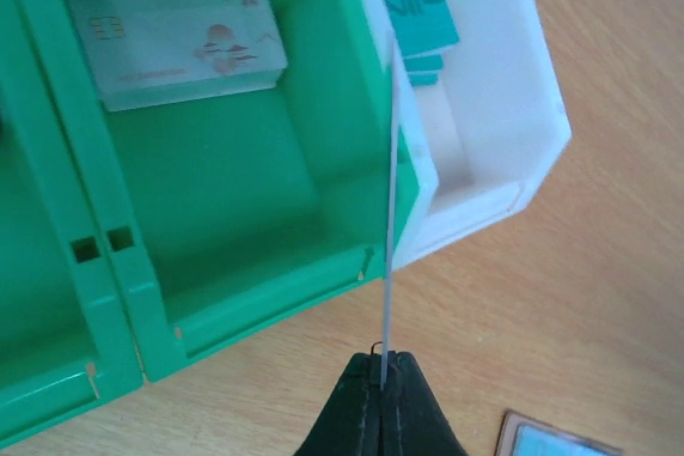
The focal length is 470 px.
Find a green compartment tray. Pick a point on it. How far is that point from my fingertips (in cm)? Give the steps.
Where the fingertips would meet: at (382, 376), depth: about 9.5 cm
Green compartment tray: at (237, 205), depth: about 23.7 cm
Forward = object depth - fingertip depth = 23.7 - 9.5 = 14.2 cm
Right of the fingertips: about -7.2 cm
Down from the fingertips: about -3.7 cm
Straight-line distance = sqrt(forward^2 + right^2 + down^2) = sqrt(14.2^2 + (-7.2)^2 + (-3.7)^2) = 16.3 cm
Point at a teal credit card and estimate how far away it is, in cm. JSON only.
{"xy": [415, 1], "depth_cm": 27.7}
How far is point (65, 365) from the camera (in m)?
0.16
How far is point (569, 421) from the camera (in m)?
0.36
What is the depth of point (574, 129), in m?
0.40
